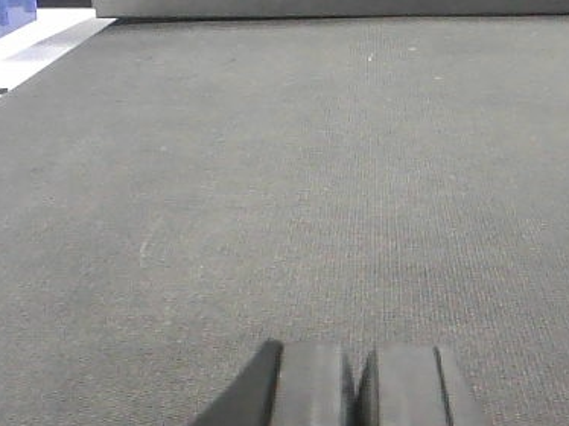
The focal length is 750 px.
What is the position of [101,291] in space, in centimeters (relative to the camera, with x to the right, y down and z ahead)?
(-9.5, 4.1, 39.9)

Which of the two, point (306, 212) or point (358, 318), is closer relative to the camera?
point (358, 318)

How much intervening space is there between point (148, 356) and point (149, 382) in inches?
0.79

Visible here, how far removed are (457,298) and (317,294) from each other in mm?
70

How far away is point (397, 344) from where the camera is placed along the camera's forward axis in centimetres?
37.8

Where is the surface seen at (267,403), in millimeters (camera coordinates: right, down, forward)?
(-2, 25, 97)

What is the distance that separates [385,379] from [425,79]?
0.677 metres

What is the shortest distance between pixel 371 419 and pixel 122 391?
0.240 m

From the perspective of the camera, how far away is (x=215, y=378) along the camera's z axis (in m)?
0.322

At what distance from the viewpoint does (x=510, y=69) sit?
768 mm

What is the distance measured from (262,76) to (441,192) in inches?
13.96

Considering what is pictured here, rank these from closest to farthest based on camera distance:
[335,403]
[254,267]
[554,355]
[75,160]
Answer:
[335,403] → [554,355] → [254,267] → [75,160]

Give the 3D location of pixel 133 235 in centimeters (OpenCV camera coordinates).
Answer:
(-9.0, 1.3, 45.8)

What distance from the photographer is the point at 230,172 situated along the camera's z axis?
0.542m

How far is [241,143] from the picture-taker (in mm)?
597

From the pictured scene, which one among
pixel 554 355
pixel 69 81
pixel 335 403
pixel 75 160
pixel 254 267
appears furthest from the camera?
pixel 69 81

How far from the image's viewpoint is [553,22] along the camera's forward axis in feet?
3.558

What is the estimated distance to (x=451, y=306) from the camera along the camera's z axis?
0.362 metres

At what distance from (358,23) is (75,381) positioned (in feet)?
2.934

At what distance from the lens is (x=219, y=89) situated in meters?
0.752

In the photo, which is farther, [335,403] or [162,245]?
[162,245]

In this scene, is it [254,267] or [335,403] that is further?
[254,267]

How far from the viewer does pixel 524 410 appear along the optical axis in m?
0.290
